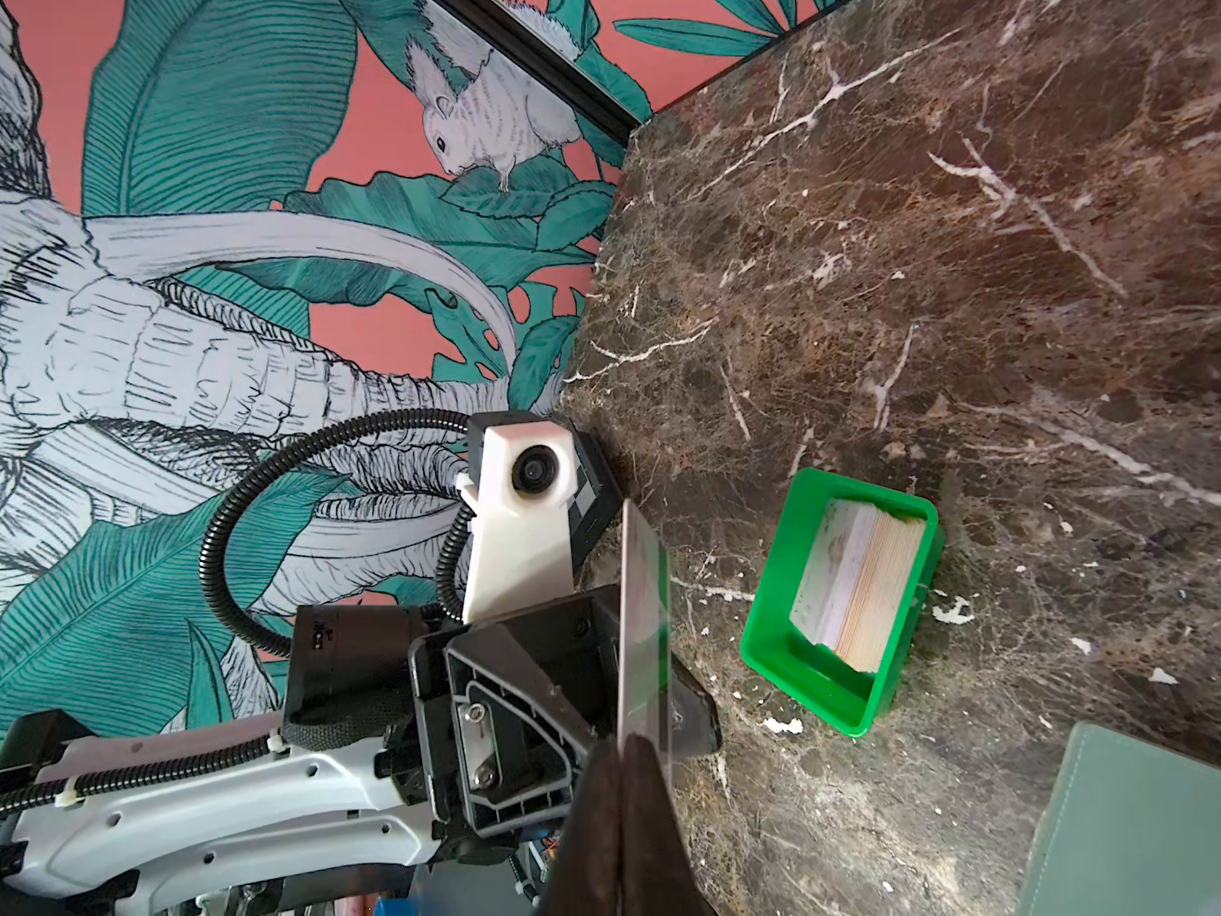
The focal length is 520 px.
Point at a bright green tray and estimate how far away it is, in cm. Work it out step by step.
Pixel: (840, 694)
Edges: (762, 577), (914, 626)
Size in pixels = √((914 - 762)² + (626 - 577)²) = 160 px
Physical size ≈ 10.0 cm
Distance = focal length · physical size / size in pixels = 520 · 10.0 / 160 = 32.5 cm
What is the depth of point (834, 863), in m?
0.32
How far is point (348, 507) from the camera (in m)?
0.66
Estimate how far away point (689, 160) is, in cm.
62.0
